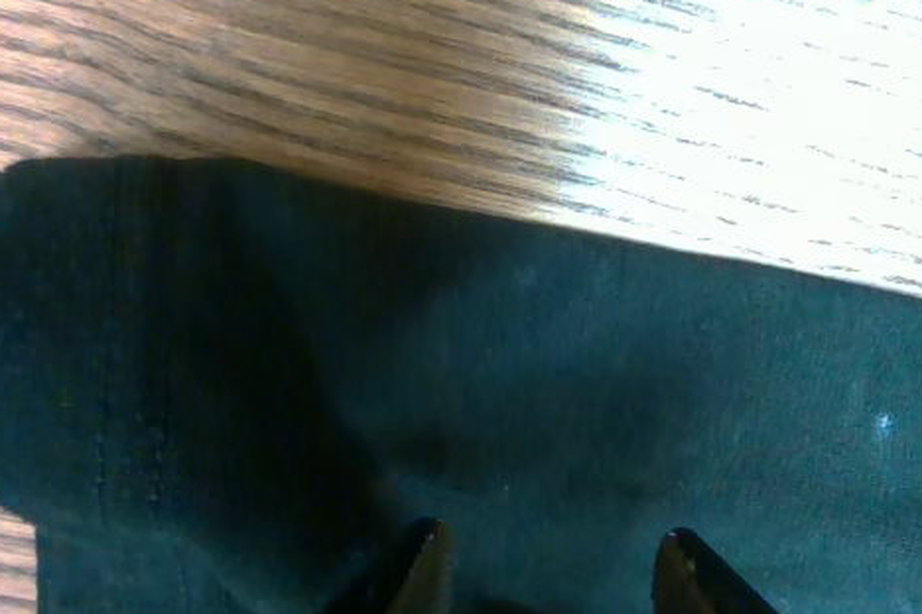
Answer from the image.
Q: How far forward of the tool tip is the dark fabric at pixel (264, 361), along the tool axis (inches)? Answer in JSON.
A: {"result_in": 0.8}
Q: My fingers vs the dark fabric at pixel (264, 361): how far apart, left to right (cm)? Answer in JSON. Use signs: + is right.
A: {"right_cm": -4.7}
